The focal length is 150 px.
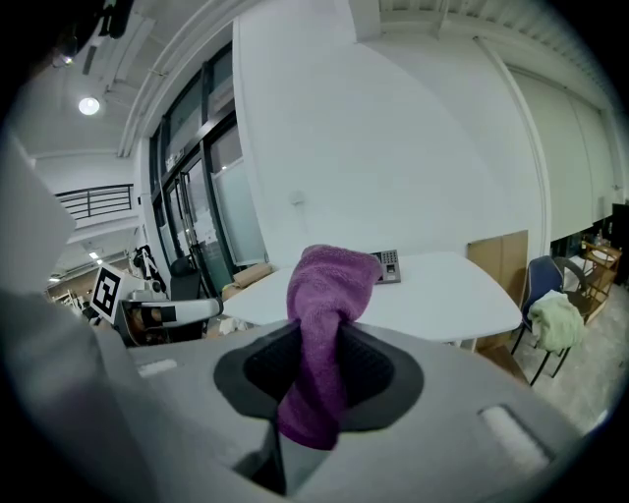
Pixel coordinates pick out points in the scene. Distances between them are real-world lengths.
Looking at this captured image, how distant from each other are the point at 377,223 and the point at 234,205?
1.499m

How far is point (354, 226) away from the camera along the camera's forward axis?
90.6 cm

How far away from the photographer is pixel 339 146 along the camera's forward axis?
80.7cm

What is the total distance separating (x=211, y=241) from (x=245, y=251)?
0.575m

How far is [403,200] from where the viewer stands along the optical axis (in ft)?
2.566

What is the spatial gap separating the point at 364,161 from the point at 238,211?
4.500ft

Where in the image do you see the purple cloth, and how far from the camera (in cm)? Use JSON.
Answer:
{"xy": [329, 296], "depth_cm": 10.2}

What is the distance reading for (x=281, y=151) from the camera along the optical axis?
3.007 ft

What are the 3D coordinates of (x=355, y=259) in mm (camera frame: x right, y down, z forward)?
(30, 8, 113)

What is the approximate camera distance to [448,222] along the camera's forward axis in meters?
0.724

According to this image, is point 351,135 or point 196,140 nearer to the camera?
point 351,135

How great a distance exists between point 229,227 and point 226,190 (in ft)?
1.451

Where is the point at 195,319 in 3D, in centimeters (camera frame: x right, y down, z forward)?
(-15.1, 8.8, 14.4)

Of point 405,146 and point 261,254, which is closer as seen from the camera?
point 405,146

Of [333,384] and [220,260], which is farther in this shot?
[220,260]

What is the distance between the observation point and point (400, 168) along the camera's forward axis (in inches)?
29.13

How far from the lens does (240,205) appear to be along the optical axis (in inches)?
58.71

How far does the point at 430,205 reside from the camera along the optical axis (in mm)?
738
